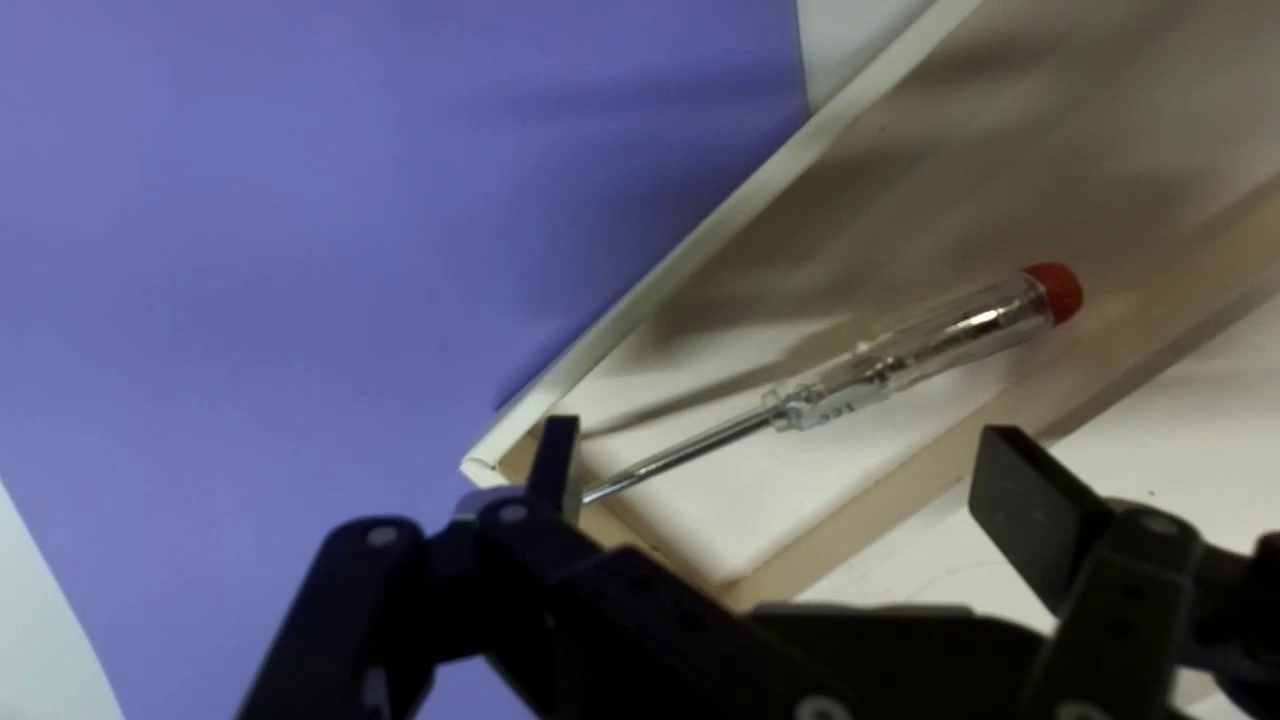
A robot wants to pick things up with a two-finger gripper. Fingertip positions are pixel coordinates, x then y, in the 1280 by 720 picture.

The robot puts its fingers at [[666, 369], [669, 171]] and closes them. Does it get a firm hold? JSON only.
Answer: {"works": false, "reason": "slips"}

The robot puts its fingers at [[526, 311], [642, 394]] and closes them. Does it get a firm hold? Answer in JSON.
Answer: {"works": true}

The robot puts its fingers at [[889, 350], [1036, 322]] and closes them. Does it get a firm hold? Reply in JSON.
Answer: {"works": false, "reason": "too_narrow"}

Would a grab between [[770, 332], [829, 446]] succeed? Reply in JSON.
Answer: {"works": true}

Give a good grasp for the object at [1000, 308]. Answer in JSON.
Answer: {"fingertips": [[773, 339], [831, 441]]}

